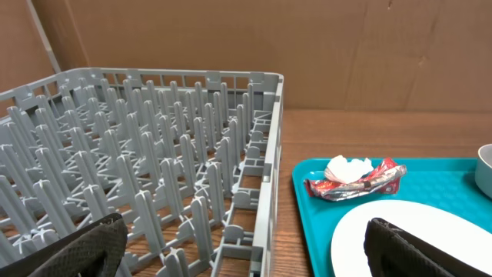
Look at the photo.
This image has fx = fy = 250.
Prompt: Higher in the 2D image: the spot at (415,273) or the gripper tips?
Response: In the 2D image, the gripper tips appear higher than the spot at (415,273).

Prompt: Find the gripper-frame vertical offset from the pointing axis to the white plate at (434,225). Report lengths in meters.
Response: Go 0.139 m down.

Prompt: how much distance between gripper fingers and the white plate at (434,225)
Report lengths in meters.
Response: The gap is 0.291 m.

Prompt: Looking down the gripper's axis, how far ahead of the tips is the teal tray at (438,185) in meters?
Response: About 0.228 m, forward only.

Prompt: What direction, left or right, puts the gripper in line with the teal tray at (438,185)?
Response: Easy: right.

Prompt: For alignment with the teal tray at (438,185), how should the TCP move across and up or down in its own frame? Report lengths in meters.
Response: The gripper should go 0.283 m right and 0.149 m down.

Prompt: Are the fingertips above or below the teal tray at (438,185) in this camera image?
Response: The fingertips appear below the teal tray at (438,185) in the camera image.

